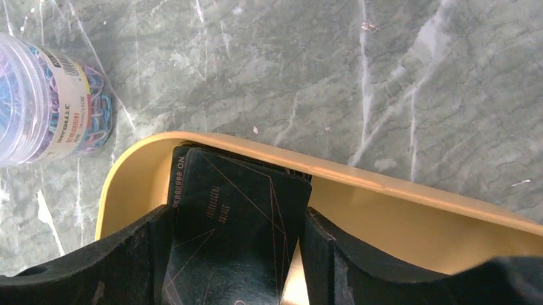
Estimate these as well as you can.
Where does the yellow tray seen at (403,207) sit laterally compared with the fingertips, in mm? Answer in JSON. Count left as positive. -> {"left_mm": -74}
